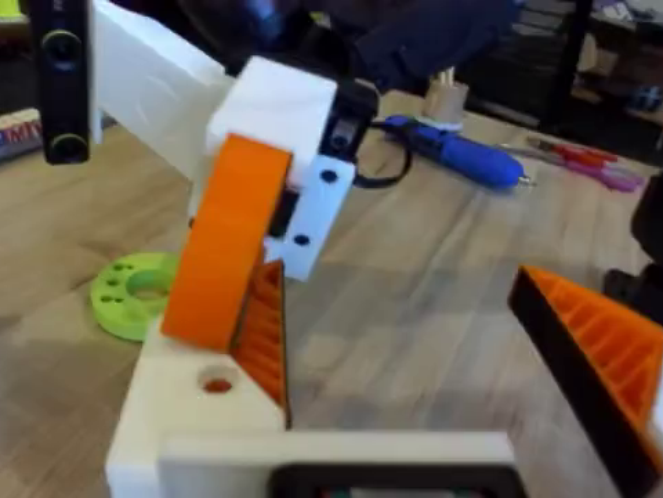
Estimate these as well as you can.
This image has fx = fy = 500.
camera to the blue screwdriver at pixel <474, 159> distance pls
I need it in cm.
64.9 cm

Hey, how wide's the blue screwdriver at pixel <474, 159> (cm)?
4.3 cm

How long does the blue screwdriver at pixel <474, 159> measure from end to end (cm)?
17.8 cm

